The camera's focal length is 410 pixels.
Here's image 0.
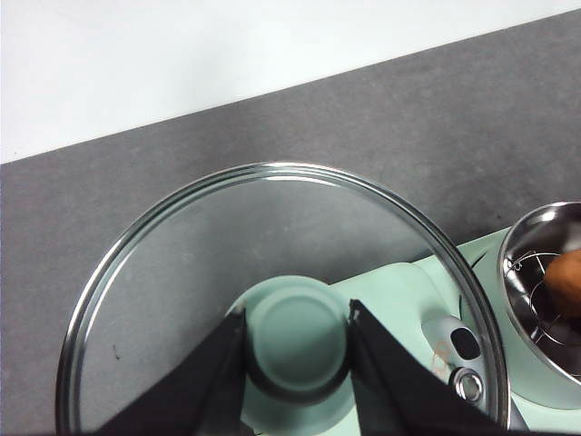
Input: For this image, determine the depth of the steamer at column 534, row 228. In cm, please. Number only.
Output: 35.5
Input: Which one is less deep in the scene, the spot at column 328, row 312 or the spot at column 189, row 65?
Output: spot at column 328, row 312
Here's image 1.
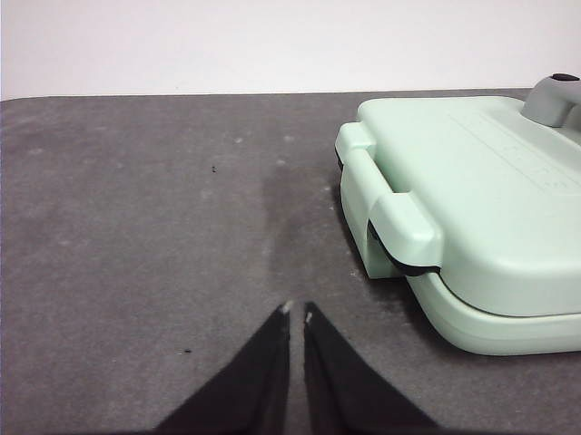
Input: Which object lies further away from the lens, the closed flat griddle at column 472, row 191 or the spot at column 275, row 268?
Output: spot at column 275, row 268
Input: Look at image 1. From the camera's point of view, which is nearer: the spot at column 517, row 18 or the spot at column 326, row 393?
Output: spot at column 326, row 393
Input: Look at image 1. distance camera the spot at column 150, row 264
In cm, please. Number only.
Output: 32.0
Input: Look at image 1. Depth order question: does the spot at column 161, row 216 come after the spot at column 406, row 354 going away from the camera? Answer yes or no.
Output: yes
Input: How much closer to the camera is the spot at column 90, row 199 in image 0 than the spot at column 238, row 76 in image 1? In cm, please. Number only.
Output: 17.5
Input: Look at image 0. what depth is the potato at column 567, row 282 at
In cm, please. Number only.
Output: 34.7
